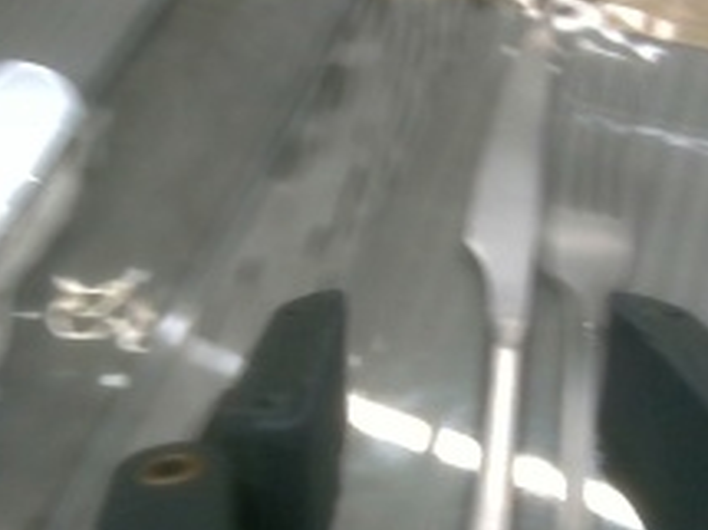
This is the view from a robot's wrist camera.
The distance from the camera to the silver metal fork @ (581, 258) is 21.6 cm.
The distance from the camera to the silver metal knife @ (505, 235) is 22.3 cm.
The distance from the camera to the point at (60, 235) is 17.4 cm.
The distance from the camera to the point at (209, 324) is 22.6 cm.
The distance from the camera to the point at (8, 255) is 16.1 cm.
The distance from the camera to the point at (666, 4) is 25.0 cm.
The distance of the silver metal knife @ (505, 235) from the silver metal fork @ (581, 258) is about 2.4 cm.
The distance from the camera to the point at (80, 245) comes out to 18.1 cm.
